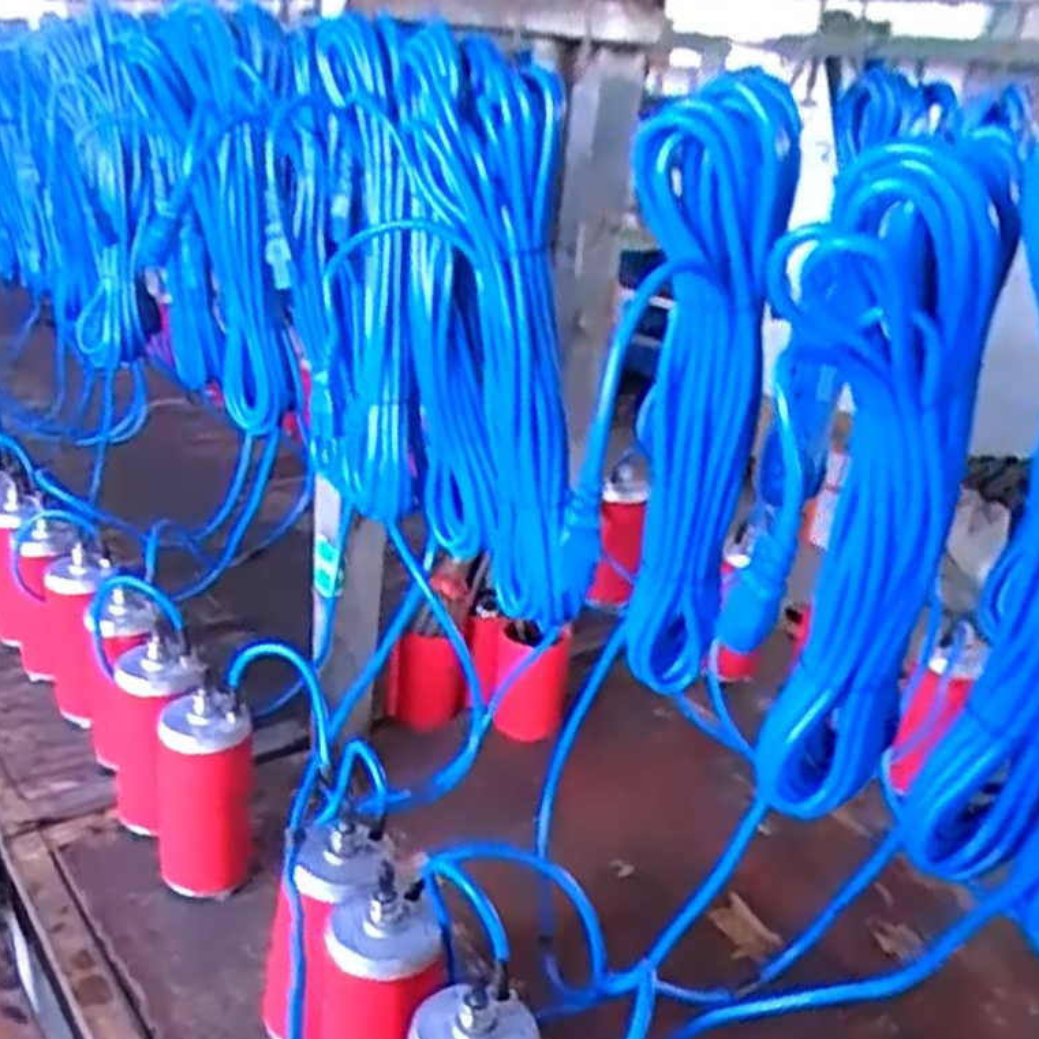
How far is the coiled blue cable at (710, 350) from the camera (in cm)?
60.7
